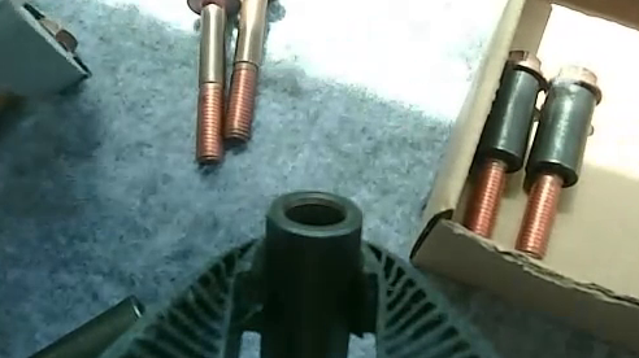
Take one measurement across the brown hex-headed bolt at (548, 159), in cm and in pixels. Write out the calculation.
Real span ≈ 1.7 cm
Opposite edges: (530, 154), (580, 168)
Span in the image = √((580 - 530)² + (168 - 154)²) = 52 px
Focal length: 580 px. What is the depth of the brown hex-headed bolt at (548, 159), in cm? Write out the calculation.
Distance = focal length · real span / span in the image = 580 · 1.7 / 52 = 19.0 cm
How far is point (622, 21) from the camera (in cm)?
24.7
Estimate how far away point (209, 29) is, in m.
0.219
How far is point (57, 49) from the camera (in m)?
0.184
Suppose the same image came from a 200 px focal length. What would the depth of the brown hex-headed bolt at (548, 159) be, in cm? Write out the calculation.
Distance = focal length · real span / span in the image = 200 · 1.7 / 52 = 6.5 cm
